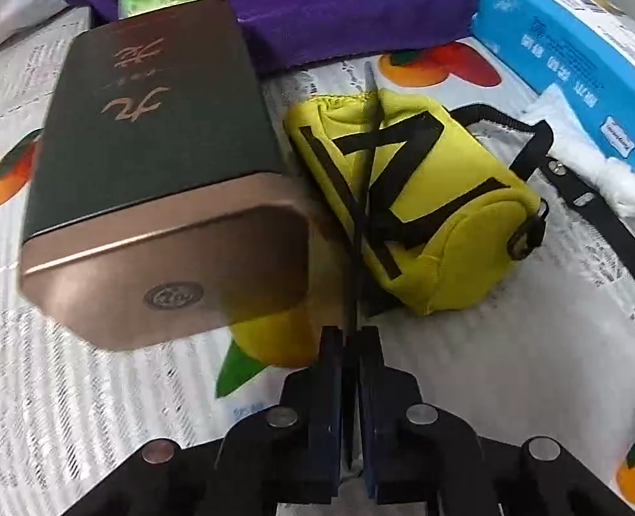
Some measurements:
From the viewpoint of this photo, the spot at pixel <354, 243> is 13.1 cm away.
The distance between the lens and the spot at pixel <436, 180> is 13.4 cm.
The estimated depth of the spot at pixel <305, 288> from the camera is 13.2 cm.
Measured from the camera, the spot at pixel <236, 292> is 11.7 cm away.
